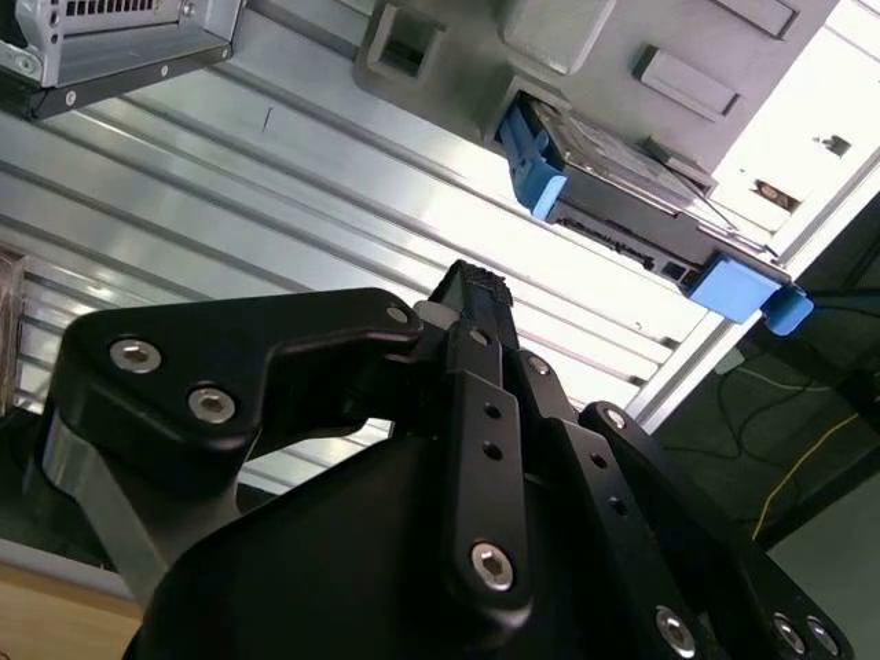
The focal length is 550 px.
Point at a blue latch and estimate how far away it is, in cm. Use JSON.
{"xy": [732, 289], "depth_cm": 20.0}
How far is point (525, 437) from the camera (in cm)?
10.8
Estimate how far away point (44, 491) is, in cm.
7.5
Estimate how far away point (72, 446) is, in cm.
7.0
